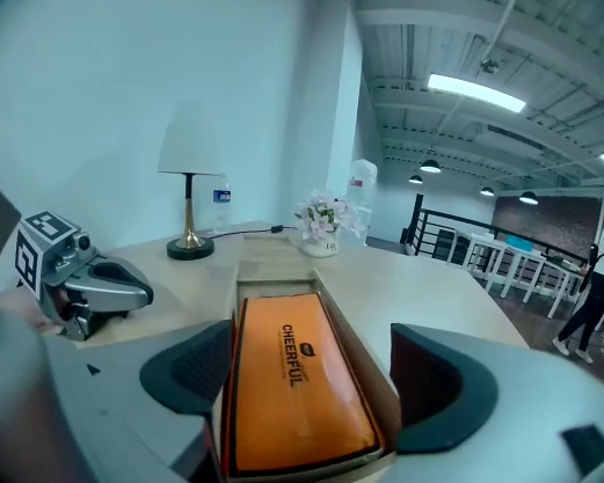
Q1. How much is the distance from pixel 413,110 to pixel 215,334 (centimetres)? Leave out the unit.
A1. 426.1

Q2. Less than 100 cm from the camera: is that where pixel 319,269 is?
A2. yes

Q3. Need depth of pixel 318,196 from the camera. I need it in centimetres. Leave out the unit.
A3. 49.7

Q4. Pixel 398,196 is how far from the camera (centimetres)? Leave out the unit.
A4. 453.3

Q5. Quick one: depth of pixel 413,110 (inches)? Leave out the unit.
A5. 101.9

